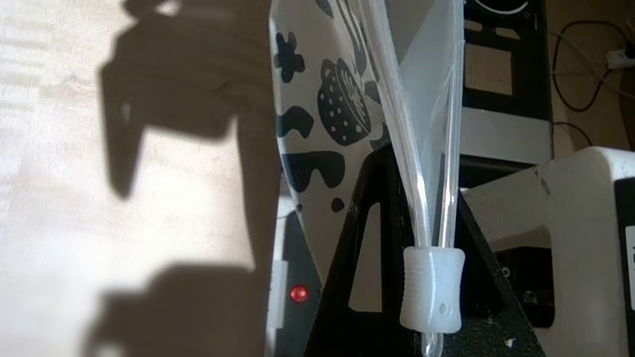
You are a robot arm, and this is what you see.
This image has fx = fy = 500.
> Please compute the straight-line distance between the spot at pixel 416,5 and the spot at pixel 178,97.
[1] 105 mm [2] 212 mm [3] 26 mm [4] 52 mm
2
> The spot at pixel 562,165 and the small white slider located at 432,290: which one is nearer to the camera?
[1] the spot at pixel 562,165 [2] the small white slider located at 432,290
2
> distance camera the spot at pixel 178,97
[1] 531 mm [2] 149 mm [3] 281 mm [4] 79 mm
3
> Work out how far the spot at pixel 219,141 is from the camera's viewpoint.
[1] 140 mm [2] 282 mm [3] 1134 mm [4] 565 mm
2
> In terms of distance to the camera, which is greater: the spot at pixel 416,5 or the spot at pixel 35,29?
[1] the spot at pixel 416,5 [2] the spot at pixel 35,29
2
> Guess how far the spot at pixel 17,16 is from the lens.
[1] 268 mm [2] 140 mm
1
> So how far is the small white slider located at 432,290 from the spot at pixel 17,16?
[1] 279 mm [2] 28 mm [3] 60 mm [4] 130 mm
1
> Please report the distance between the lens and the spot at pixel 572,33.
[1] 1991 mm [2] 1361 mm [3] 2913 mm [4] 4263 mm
2
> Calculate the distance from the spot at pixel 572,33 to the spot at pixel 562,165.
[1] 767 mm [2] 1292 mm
2
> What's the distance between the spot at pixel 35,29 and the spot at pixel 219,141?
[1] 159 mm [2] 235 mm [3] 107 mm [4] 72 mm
3
